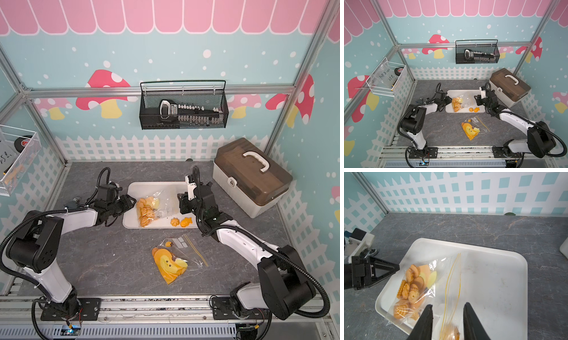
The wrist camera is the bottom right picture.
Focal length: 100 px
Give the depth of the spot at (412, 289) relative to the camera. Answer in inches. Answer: 11
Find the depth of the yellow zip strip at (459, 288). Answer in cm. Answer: 28
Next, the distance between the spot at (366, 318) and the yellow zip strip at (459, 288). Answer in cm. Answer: 29
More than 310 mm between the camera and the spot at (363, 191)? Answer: yes
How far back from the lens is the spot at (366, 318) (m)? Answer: 0.28
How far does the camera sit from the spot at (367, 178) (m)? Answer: 0.53
